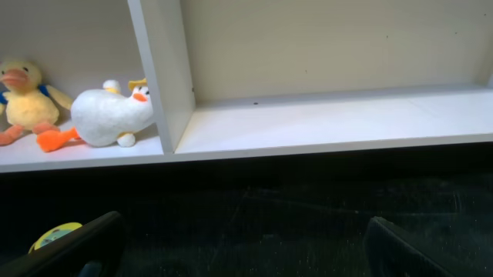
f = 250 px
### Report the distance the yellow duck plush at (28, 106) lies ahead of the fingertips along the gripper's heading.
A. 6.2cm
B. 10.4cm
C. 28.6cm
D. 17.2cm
C

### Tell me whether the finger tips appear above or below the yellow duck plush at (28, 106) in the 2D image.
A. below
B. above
A

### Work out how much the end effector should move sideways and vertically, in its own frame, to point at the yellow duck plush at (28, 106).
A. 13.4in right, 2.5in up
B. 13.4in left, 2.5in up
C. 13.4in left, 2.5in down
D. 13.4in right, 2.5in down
C

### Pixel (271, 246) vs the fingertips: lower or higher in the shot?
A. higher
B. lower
B

